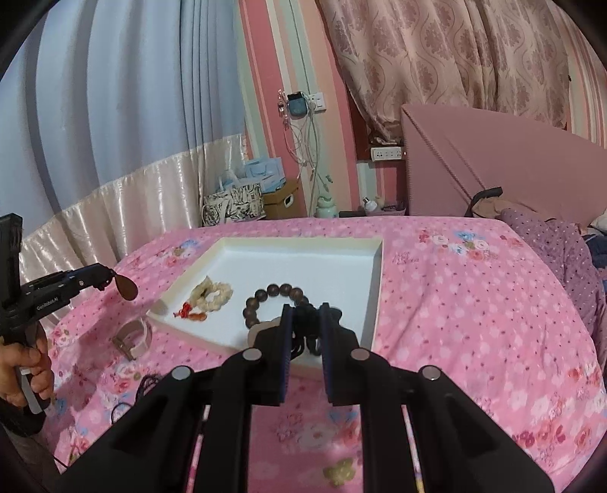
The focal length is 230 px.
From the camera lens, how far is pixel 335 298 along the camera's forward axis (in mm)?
324

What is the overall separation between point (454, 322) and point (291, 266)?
0.902ft

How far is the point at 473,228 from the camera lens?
38.1cm

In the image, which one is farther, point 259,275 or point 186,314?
point 259,275

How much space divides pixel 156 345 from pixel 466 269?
0.484 metres

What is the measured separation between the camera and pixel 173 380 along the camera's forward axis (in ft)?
0.200

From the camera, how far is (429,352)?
209mm

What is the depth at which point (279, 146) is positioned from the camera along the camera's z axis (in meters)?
1.063

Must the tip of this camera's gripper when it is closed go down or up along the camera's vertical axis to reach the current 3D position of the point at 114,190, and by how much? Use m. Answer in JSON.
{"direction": "up", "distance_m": 0.191}

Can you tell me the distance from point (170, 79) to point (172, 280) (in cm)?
62.8

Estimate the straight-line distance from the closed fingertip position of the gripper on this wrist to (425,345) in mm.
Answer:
173

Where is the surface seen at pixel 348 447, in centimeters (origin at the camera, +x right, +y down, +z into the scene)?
(3.8, 17.0, 14.6)

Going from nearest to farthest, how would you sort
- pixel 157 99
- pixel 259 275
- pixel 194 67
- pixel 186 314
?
1. pixel 186 314
2. pixel 259 275
3. pixel 157 99
4. pixel 194 67

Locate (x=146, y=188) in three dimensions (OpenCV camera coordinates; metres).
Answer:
(-0.468, -0.181, 0.562)

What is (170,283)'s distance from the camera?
1.382 ft

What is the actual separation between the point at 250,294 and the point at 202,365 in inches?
5.47

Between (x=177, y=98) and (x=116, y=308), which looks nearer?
(x=116, y=308)

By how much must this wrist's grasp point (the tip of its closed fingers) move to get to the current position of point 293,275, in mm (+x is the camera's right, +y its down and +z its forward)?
(-19, 5, 256)

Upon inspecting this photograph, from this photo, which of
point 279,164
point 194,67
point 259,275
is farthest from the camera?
point 279,164

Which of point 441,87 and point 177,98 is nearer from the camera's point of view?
point 177,98

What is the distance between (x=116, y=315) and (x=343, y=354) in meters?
0.475

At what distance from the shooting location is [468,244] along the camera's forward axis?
0.345 m

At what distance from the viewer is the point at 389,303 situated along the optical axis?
0.942ft

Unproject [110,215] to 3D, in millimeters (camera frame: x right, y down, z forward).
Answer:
(-513, -90, 456)

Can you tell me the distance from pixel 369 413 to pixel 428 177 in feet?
3.281

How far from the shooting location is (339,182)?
1067 millimetres

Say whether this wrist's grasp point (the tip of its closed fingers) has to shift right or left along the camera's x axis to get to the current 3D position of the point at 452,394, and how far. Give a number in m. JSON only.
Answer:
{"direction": "right", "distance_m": 0.046}
